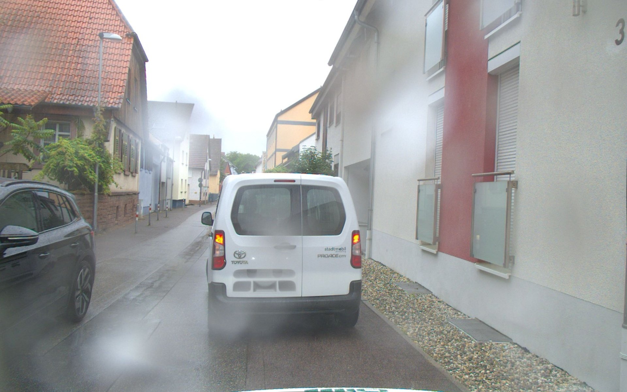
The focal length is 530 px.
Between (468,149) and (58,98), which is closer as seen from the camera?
(468,149)

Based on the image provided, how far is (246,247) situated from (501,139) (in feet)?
11.8

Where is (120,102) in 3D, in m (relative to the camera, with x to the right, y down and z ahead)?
(-7.09, -3.07, 18.82)

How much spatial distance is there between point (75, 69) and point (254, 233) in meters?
16.8

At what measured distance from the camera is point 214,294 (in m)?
5.51

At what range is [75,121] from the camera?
1857 cm

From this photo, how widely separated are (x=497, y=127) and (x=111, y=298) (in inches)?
237

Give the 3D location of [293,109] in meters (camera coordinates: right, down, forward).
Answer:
(-2.56, -8.15, 54.31)

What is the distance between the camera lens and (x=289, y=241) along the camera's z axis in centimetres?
574

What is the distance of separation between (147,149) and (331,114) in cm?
1433

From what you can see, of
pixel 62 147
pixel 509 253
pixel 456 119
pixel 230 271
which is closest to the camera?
pixel 230 271

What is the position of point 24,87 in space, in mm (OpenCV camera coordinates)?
(-10297, -3532, 18496)

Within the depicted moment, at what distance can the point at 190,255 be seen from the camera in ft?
18.1

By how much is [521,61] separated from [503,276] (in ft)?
7.92

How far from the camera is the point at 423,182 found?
9.67 meters

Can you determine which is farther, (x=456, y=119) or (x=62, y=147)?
(x=62, y=147)

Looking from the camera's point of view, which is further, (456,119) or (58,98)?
(58,98)

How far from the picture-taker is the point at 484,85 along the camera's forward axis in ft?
23.2

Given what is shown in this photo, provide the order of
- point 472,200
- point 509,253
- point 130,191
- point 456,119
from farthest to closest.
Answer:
1. point 130,191
2. point 456,119
3. point 472,200
4. point 509,253

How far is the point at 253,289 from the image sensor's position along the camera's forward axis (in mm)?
5642

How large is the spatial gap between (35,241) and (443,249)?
583cm

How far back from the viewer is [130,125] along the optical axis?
2274cm

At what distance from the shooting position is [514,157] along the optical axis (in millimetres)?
6440
